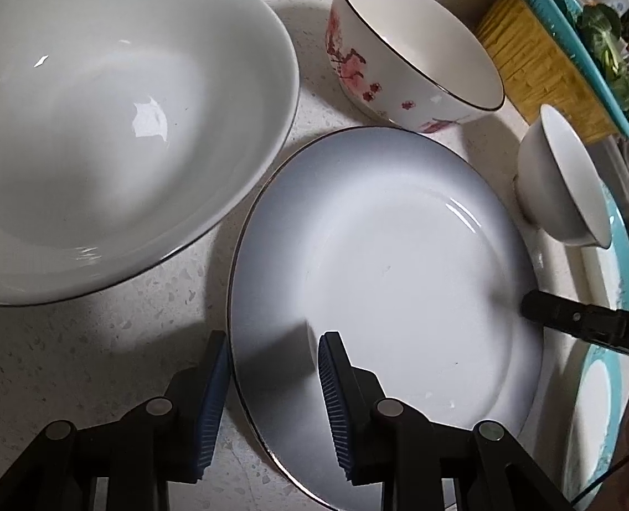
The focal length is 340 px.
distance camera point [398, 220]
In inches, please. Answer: Estimated at 6.1 in.
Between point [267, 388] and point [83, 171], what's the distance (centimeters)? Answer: It comes to 10.7 cm.
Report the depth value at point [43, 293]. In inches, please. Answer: About 2.3 in.
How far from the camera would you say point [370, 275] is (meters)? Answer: 0.140 m from the camera.
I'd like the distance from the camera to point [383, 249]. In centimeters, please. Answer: Approximately 14.6 cm.
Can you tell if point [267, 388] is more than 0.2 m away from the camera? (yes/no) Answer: no
